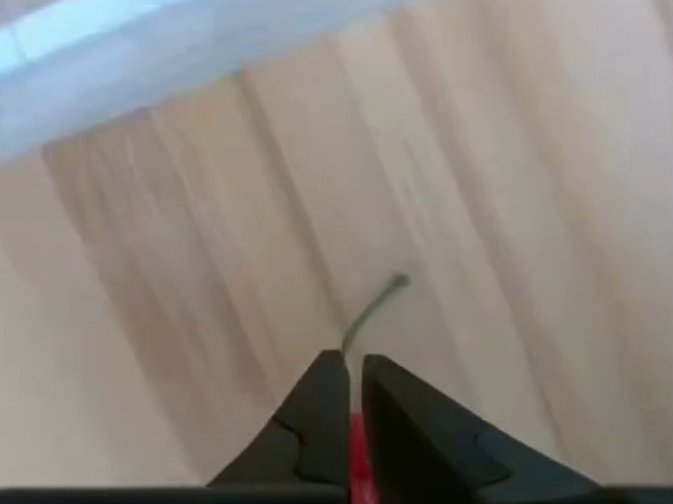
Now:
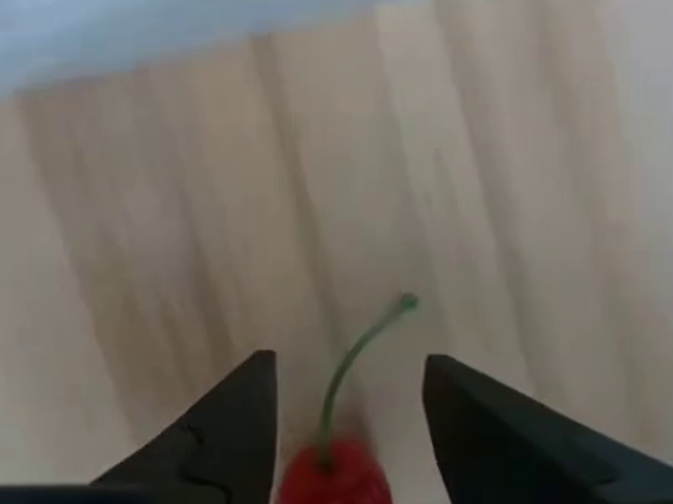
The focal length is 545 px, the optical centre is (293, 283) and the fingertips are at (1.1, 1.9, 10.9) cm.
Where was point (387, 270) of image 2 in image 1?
[379, 261]
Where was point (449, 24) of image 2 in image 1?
[403, 38]
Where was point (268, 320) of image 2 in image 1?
[280, 317]
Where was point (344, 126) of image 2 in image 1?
[324, 141]
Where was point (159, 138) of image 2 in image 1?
[165, 169]
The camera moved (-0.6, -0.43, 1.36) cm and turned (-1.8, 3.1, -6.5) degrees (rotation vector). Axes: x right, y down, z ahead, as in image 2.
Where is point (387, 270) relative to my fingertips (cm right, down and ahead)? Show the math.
In image 1: (379, 261)
Lens distortion: small
With the camera's turn undone = (379, 261) rotated by (1.8, -3.1, 6.5) degrees = (352, 252)
Parallax in x = 352 - 387 = -35 px
Pixels from centre = 352 - 293 = 59 px
Depth = (focal length * move right - pixels from centre * move ahead) / parallax = (545 * (-0.6) - 59 * 1.36) / (-35) = (-327 - 80.24) / (-35) = -407.24 / (-35) = 11.6 cm
Right of the camera = (x - centre x) * depth / focal length = (387 - 293) * 11.6 / 545 = 2.0 cm
Down from the camera = (y - centre y) * depth / focal length = (270 - 283) * 11.6 / 545 = -0.3 cm
From the fingertips = (right, down, depth) - fingertips = (2.0, -0.3, 11.6) - (1.1, 1.9, 10.9) = (0.9, -2.2, 0.7) cm
Is that point where the fingertips would close? maybe
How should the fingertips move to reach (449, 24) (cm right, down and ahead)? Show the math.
In image 1: (403, 38)
Lens distortion: small
With the camera's turn undone = (403, 38) rotated by (1.8, -3.1, 6.5) degrees = (402, 32)
Parallax in x = 402 - 449 = -47 px
Pixels from centre = 402 - 293 = 109 px
Depth = (focal length * move right - pixels from centre * move ahead) / parallax = (545 * (-0.6) - 109 * 1.36) / (-47) = (-327 - 148.24) / (-47) = -475.24 / (-47) = 10.1 cm
Right of the camera = (x - centre x) * depth / focal length = (449 - 293) * 10.1 / 545 = 2.9 cm
Down from the camera = (y - centre y) * depth / focal length = (24 - 283) * 10.1 / 545 = -4.8 cm
From the fingertips = (right, down, depth) - fingertips = (2.9, -4.8, 10.1) - (1.1, 1.9, 10.9) = (1.8, -6.7, -0.8) cm
Is that point where the fingertips would close? no
